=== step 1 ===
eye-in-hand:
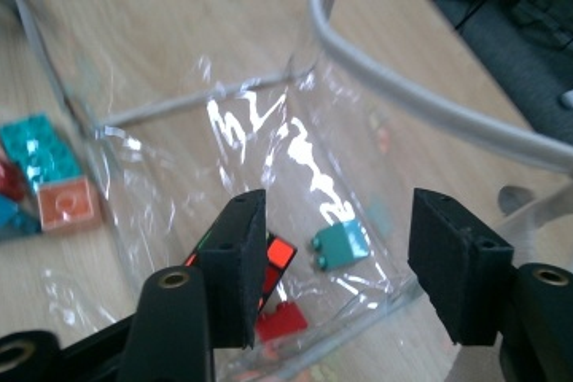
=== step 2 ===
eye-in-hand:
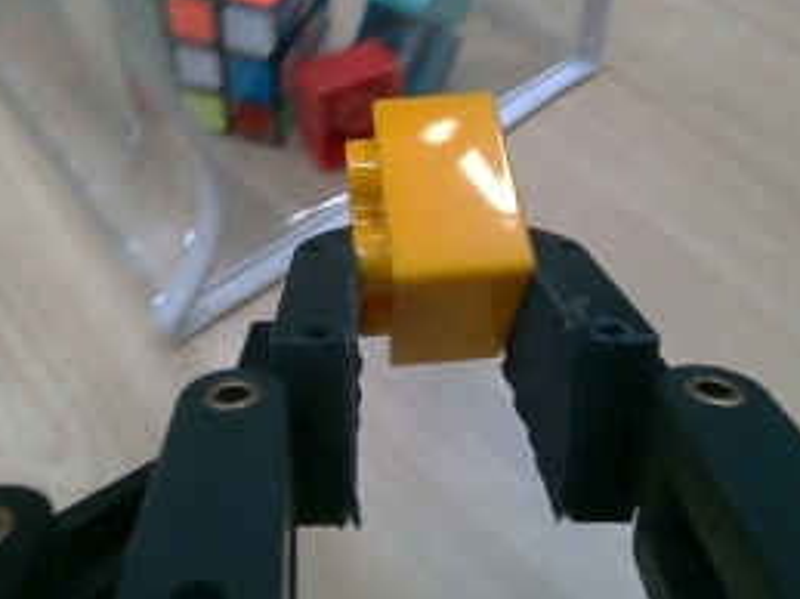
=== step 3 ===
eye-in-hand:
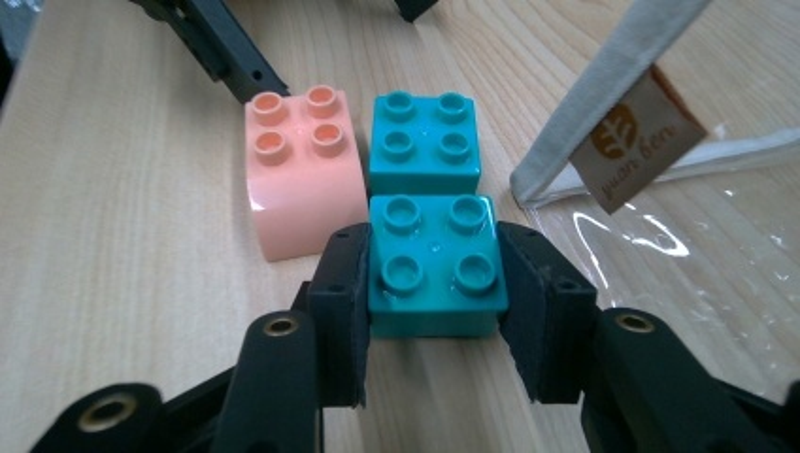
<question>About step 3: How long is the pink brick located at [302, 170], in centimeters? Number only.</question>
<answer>5.0</answer>
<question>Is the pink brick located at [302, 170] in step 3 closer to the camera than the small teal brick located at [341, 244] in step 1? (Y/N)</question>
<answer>Y</answer>
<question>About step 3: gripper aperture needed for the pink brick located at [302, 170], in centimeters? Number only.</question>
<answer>3.0</answer>
